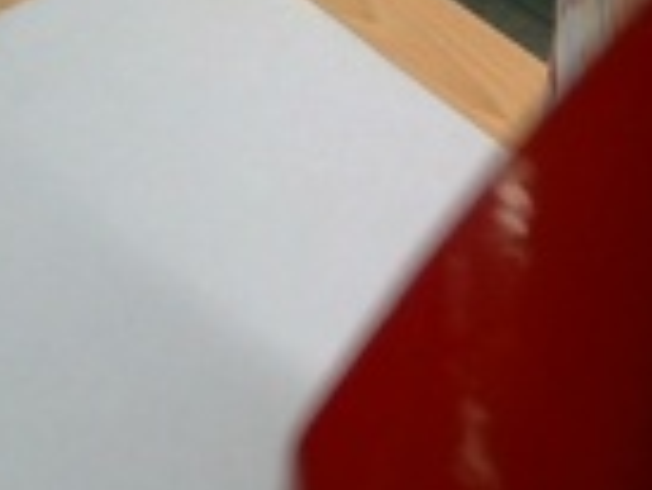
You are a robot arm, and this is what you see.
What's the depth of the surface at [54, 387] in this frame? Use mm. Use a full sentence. The surface at [54, 387] lies at roughly 374 mm from the camera.
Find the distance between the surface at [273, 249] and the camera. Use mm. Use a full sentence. The surface at [273, 249] is at a depth of 398 mm.
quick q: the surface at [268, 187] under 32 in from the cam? yes
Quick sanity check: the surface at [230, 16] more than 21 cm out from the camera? yes
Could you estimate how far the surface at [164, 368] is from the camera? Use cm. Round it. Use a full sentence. Along the camera's viewing axis, the surface at [164, 368] is 37 cm out.
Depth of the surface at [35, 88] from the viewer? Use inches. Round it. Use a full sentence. The surface at [35, 88] lies at roughly 18 in from the camera.
